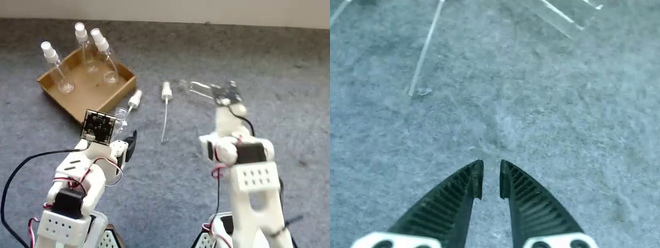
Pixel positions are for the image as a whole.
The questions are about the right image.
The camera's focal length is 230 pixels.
In the real scene, the dip tube at [422, 57] and the spot at pixel [462, 62] are separated by 1.5 inches, point to point.
From where the picture was taken, the spot at pixel [462, 62] is about 8.6 inches away.
From the look of it, the dip tube at [422, 57] is 8.6 inches from the camera.
The spot at pixel [508, 14] has a depth from the camera of 8.7 inches.
Measured from the camera, the spot at pixel [548, 148] is 8.6 inches away.
